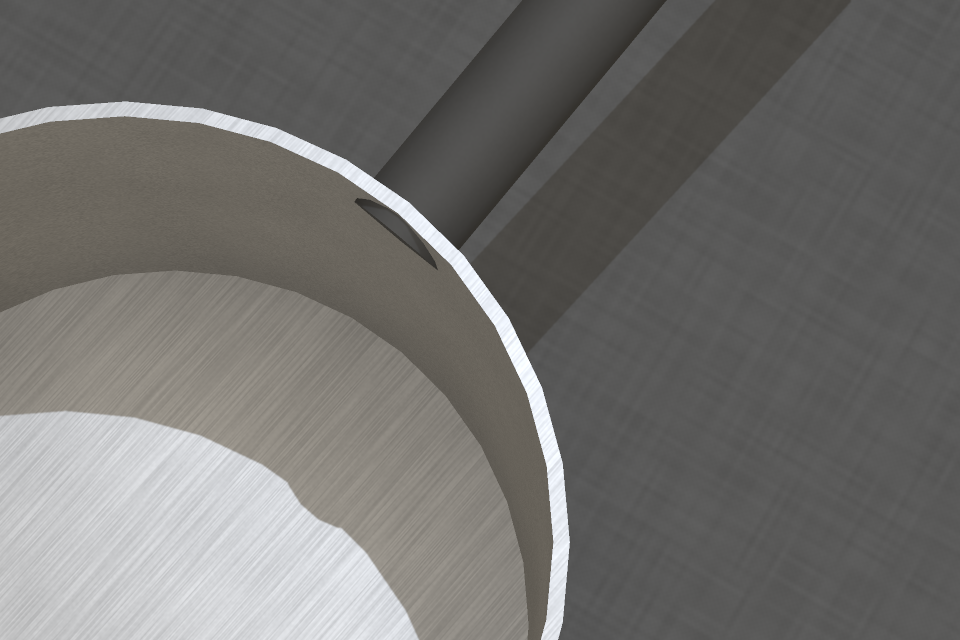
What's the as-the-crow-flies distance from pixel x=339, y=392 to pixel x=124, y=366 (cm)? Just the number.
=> 5
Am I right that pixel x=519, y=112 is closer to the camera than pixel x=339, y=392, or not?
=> yes
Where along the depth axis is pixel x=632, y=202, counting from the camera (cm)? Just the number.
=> 60
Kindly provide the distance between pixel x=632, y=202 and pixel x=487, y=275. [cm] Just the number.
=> 4
